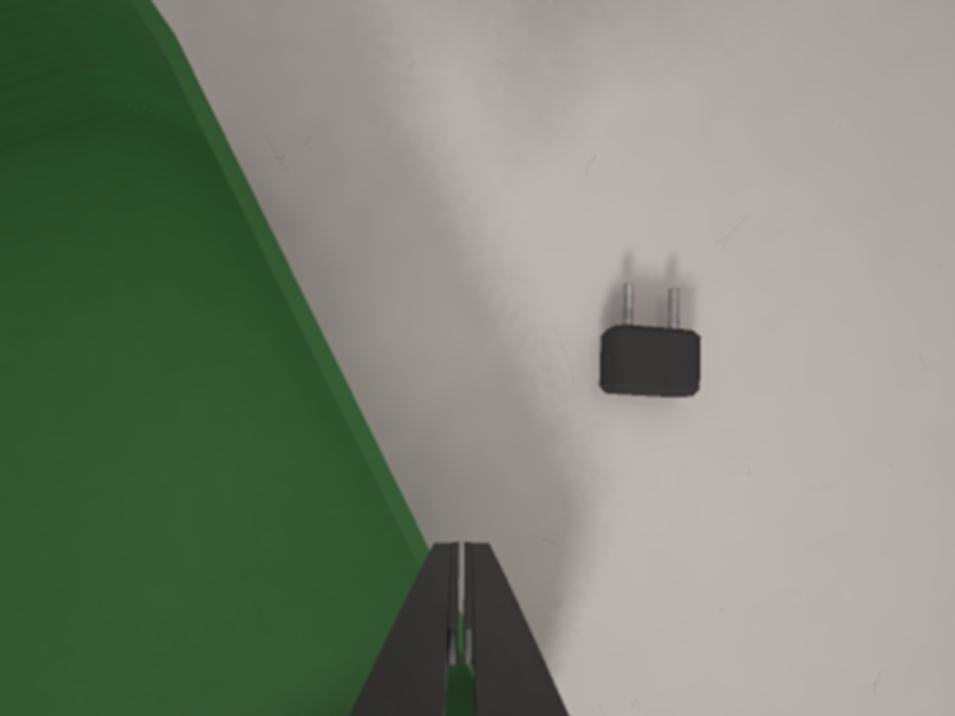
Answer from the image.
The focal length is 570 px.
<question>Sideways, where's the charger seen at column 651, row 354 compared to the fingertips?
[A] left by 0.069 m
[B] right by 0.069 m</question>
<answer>B</answer>
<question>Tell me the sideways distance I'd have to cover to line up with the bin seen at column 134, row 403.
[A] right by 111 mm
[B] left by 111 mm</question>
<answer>B</answer>
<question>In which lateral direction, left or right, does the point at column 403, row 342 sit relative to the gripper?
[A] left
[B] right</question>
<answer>A</answer>
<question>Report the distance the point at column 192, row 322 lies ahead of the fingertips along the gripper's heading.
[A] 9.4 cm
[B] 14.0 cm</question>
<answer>A</answer>
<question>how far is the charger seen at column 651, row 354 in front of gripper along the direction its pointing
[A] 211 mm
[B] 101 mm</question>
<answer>B</answer>
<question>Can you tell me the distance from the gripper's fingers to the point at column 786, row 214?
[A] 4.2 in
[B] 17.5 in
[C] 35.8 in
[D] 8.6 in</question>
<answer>D</answer>
